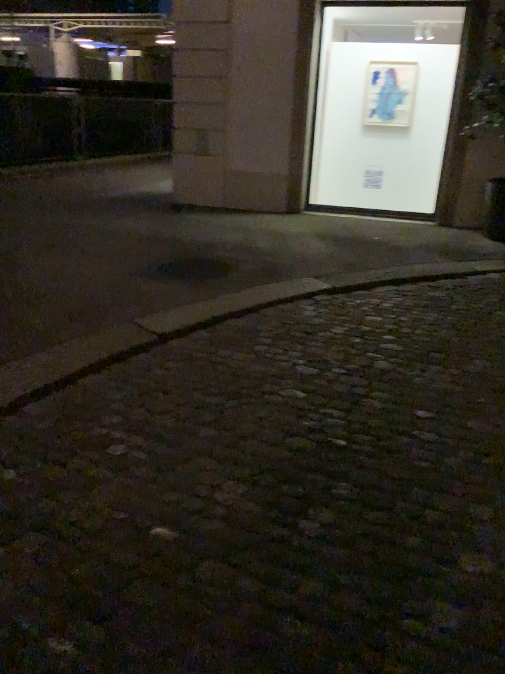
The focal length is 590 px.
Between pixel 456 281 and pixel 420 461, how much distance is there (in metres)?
2.64

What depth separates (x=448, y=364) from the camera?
314 centimetres

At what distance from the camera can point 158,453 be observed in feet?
7.82

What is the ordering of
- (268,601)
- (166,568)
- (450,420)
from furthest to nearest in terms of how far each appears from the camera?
(450,420), (166,568), (268,601)

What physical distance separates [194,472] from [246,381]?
0.81 meters

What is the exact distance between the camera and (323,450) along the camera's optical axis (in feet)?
7.86

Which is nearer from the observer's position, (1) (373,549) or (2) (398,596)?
(2) (398,596)

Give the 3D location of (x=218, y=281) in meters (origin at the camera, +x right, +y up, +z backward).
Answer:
(-0.25, 0.42, -4.43)

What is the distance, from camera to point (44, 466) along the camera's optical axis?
2293 millimetres

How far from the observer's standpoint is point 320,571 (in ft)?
5.80

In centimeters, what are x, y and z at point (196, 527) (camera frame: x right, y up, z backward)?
(-19, -64, -197)

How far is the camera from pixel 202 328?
3648 millimetres

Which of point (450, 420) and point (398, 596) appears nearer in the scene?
point (398, 596)

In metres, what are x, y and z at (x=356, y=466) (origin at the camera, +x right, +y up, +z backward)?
(0.41, -0.51, -2.28)

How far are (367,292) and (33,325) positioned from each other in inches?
91.4

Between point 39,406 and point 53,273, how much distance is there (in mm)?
1832

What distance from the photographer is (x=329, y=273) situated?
4765mm

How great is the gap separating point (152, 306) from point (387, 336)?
1.53 metres

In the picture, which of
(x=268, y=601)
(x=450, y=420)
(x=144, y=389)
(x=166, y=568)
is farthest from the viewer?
(x=144, y=389)

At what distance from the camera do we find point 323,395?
9.32ft

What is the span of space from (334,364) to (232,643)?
1.81 m

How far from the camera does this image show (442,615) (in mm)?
1609

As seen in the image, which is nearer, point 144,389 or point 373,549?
point 373,549
